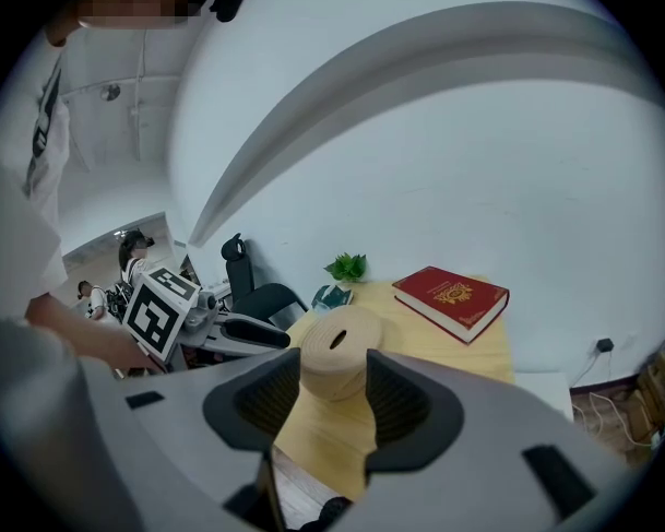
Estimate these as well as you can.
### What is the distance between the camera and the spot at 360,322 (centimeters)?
35.9 cm.

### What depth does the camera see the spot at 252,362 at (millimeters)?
79 mm, roughly.

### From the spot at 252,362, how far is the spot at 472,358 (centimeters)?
About 36.7 cm.

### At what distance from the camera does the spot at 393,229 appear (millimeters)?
I'd estimate 571 mm.

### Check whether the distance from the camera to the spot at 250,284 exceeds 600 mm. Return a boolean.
True

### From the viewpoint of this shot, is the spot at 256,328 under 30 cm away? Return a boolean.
True

